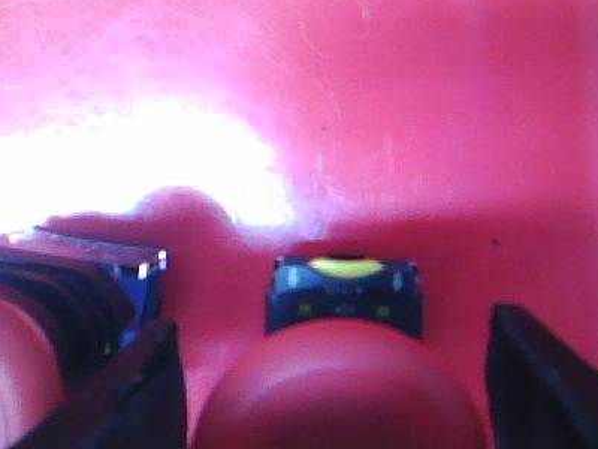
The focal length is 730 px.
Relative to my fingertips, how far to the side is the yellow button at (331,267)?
Left by 0.3 centimetres
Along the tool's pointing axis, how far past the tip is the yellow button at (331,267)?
Approx. 2.9 centimetres
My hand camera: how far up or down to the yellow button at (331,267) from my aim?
Up by 0.3 centimetres
